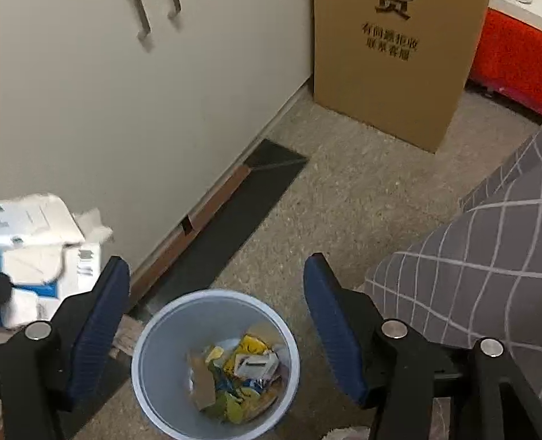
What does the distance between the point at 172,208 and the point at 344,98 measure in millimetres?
617

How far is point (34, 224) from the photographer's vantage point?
0.18 meters

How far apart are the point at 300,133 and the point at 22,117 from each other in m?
0.81

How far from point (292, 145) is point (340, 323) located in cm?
95.9

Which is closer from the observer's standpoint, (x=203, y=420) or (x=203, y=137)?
(x=203, y=420)

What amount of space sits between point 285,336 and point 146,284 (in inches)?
17.52

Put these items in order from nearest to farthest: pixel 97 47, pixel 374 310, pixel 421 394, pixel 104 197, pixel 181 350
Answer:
1. pixel 421 394
2. pixel 374 310
3. pixel 97 47
4. pixel 104 197
5. pixel 181 350

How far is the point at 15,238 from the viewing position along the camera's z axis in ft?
0.59

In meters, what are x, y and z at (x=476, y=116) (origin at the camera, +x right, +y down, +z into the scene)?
(0.734, -0.327, 1.048)

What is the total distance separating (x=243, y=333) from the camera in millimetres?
694

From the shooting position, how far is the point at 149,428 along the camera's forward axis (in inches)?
25.35

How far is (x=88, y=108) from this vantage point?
0.44 m

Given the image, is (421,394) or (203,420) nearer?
(421,394)

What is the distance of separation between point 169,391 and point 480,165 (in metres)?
1.02

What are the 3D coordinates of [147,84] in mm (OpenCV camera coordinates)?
(-199, -219, 519)

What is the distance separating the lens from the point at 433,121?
2.955 ft

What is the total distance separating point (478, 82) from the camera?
1.04 meters

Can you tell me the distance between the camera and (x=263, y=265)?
2.756 feet

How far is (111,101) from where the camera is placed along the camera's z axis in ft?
1.55

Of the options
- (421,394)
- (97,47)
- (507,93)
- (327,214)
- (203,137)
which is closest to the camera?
(421,394)

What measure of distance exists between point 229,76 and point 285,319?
1.785ft

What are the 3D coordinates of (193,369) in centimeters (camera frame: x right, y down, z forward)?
(-14.7, 31.0, 66.7)

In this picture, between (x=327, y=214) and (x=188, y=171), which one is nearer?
(x=188, y=171)
